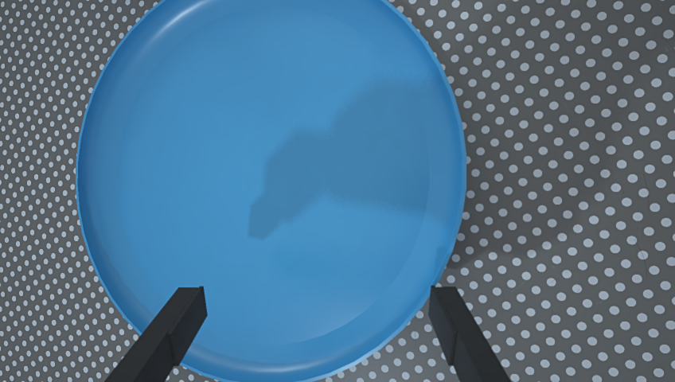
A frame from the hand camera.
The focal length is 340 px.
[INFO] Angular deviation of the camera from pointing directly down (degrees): 13°
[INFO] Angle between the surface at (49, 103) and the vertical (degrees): 90°
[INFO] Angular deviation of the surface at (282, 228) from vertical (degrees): 90°
